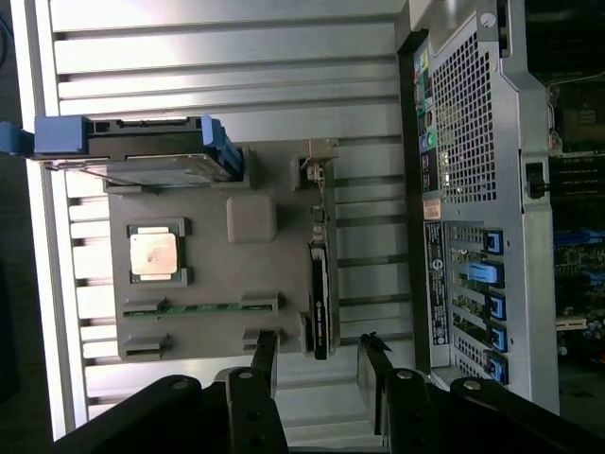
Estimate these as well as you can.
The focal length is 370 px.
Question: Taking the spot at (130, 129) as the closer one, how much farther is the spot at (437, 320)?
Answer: It's 151 mm farther away.

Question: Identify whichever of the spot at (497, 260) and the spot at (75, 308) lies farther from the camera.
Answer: The spot at (75, 308).

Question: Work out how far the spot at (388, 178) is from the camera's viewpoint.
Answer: Around 371 mm.

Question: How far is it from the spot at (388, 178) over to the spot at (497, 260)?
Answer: approx 159 mm

